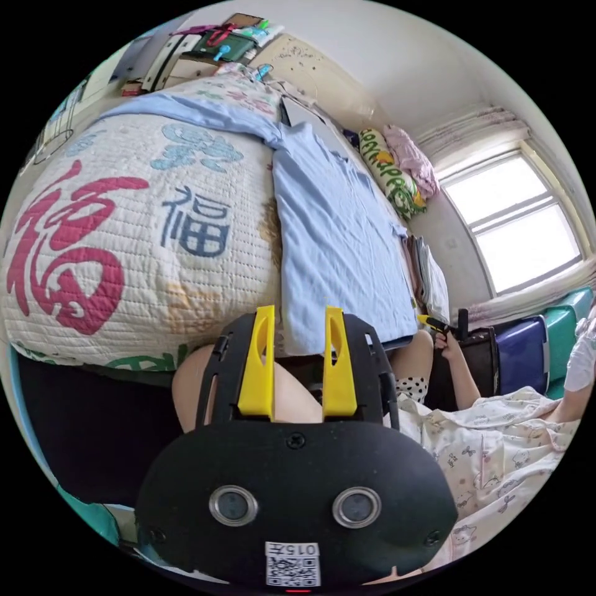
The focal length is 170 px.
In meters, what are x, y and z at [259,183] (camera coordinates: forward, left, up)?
(0.393, 0.108, 0.322)

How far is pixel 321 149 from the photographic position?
73.8 cm

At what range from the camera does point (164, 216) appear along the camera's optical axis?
0.206 meters

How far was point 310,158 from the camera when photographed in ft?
1.911

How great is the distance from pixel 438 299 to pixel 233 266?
1499 millimetres

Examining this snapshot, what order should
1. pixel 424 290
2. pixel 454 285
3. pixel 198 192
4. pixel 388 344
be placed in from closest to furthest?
pixel 198 192
pixel 388 344
pixel 424 290
pixel 454 285

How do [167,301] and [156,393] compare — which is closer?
[167,301]

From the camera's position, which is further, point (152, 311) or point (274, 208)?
point (274, 208)

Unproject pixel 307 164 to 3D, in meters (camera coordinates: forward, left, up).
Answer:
(0.536, -0.027, 0.528)

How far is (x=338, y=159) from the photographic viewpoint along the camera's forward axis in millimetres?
835

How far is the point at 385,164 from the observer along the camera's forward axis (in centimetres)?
174.6

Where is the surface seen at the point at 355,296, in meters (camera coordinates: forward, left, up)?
(0.469, -0.154, 0.022)

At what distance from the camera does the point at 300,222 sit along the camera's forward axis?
40.2 centimetres

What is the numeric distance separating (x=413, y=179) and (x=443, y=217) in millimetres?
763

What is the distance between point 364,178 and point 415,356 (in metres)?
1.242

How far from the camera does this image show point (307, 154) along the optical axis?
1.909ft

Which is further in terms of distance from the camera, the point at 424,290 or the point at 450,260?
the point at 450,260

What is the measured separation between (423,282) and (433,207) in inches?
78.15

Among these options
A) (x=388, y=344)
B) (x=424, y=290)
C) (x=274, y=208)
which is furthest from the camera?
(x=424, y=290)

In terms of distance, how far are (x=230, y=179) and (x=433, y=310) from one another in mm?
1496

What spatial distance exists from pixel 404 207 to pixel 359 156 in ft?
3.323

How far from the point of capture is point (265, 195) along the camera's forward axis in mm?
394

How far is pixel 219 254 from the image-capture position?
10.37 inches
